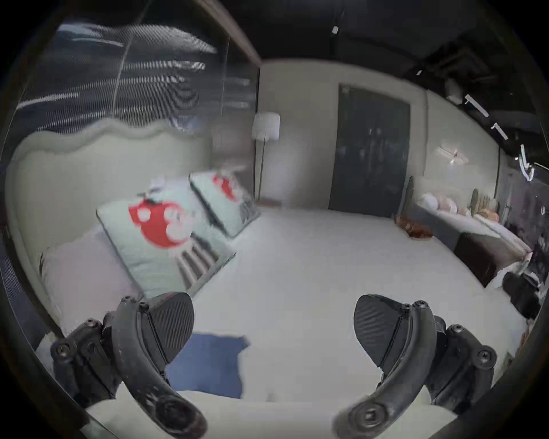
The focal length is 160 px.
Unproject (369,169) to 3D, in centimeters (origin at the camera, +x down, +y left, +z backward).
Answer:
(-87.8, -166.2, -247.9)

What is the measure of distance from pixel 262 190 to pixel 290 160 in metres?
0.736

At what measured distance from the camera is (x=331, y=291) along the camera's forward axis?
511mm

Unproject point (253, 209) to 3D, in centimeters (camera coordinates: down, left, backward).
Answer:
(-6.2, 14.2, -105.2)

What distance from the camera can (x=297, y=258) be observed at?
694 mm

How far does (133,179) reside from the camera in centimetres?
59.3

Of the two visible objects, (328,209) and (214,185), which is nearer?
(214,185)

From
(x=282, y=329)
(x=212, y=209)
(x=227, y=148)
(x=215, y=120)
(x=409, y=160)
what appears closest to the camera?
(x=282, y=329)

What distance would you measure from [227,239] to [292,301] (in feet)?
1.604

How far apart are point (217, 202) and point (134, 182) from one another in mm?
465

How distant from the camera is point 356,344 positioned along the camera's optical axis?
312mm

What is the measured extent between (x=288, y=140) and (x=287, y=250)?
2.347m

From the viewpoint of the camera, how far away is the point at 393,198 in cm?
255.6

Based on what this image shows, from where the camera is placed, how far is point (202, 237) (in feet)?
1.795

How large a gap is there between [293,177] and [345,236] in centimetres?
205.2

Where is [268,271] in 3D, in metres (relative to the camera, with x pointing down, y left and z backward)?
(0.202, 0.027, -0.608)

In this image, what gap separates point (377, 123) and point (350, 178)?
1.134 m

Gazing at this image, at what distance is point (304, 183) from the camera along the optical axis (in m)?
2.774

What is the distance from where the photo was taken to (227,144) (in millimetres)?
1682

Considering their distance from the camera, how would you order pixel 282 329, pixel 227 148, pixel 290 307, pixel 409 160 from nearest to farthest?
pixel 282 329, pixel 290 307, pixel 227 148, pixel 409 160

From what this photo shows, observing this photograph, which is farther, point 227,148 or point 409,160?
point 409,160

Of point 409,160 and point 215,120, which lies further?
point 409,160

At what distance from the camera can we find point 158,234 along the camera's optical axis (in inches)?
16.47
